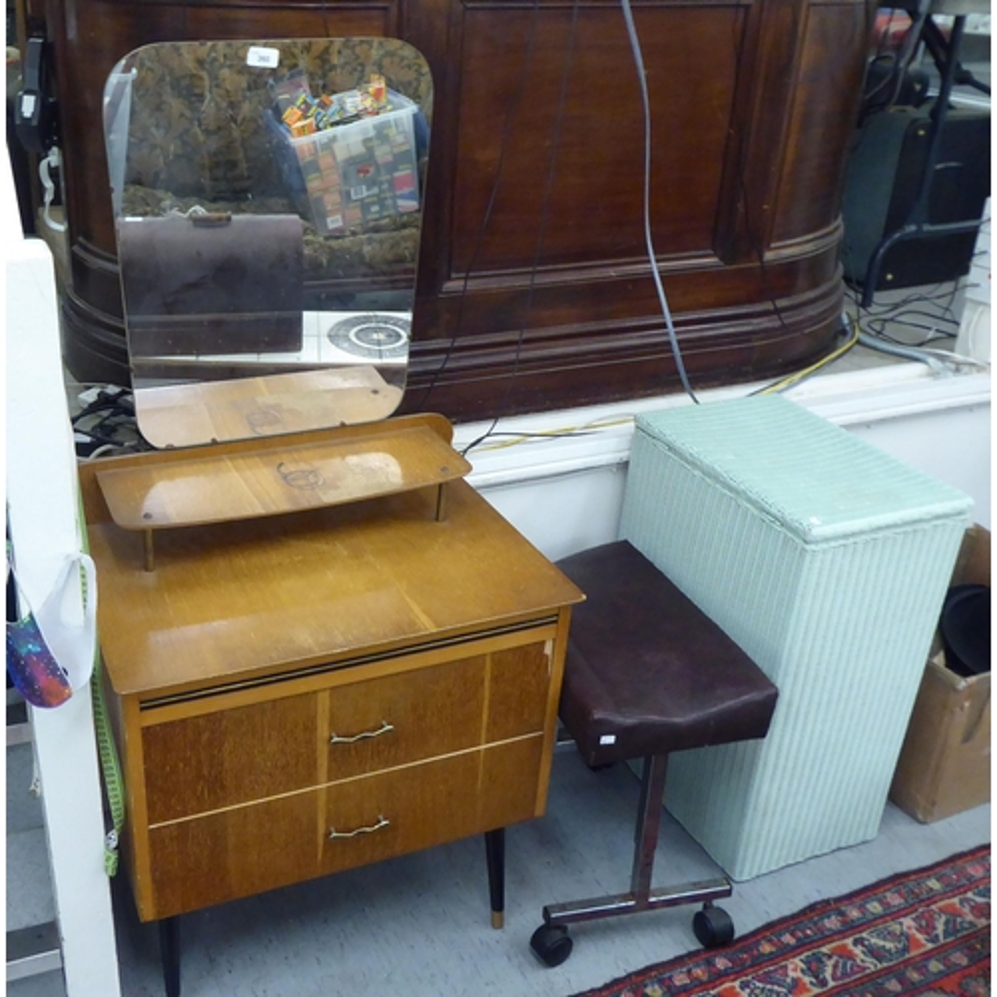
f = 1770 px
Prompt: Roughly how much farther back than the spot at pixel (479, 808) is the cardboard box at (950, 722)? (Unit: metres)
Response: The gap is 0.33m.

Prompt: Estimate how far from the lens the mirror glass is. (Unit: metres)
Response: The depth is 2.17m.

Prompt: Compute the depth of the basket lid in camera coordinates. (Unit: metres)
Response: I'd estimate 2.31m.

